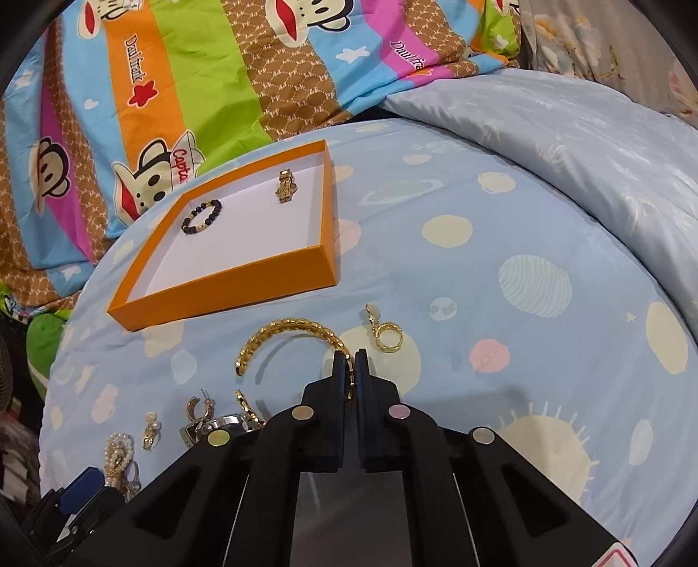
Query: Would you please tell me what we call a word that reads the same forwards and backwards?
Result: A palindrome.
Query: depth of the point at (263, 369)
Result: 5.5 in
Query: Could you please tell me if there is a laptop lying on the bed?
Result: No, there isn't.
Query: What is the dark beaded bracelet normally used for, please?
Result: Wearing on the wrist as jewellery.
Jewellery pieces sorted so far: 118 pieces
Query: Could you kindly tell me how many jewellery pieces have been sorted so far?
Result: 118 pieces.
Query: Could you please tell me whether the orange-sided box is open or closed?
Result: The orange-sided box is open.
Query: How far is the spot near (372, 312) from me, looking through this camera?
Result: 5.6 in
